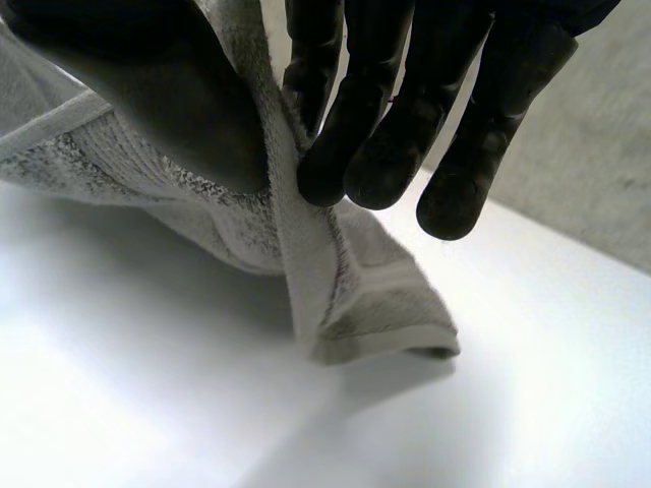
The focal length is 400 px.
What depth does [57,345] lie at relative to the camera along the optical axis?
0.267 meters

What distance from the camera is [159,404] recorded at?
251 mm

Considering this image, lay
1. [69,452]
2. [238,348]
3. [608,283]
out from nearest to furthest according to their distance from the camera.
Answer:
1. [69,452]
2. [238,348]
3. [608,283]

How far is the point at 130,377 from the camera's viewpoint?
0.260 metres

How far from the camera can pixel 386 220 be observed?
529 mm

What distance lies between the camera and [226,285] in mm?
339

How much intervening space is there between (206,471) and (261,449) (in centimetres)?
3.3

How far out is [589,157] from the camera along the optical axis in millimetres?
583

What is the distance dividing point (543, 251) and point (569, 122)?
0.198 metres

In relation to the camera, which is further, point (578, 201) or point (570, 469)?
point (578, 201)

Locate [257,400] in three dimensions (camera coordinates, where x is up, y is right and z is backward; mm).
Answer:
(-106, -43, -266)

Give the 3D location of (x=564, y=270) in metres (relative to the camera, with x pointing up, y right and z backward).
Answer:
(-0.040, 0.319, -0.524)

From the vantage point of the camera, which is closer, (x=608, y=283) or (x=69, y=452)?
(x=69, y=452)

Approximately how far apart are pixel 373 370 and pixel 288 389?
70 millimetres

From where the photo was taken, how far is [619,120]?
548mm

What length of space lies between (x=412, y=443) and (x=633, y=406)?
0.215 meters

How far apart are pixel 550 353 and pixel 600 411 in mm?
59

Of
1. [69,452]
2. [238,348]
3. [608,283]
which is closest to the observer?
[69,452]

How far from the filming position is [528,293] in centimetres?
45.4

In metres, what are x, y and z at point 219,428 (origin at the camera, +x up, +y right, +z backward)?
(-0.116, -0.063, -0.246)

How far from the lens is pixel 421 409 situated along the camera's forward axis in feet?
0.953

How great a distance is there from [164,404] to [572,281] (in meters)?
0.490

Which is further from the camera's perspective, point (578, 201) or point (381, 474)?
point (578, 201)
